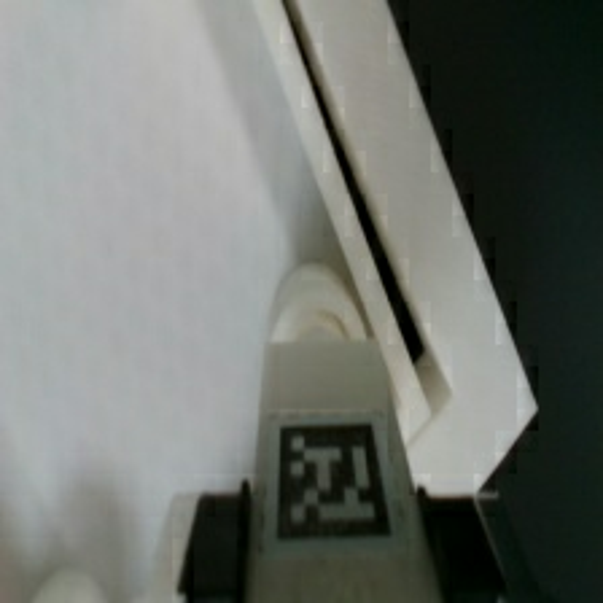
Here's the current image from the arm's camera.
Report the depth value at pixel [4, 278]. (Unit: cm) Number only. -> 15.0
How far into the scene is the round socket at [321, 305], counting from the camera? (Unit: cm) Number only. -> 12.5
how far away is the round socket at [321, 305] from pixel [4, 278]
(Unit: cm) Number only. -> 11.4
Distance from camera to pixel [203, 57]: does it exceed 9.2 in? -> No
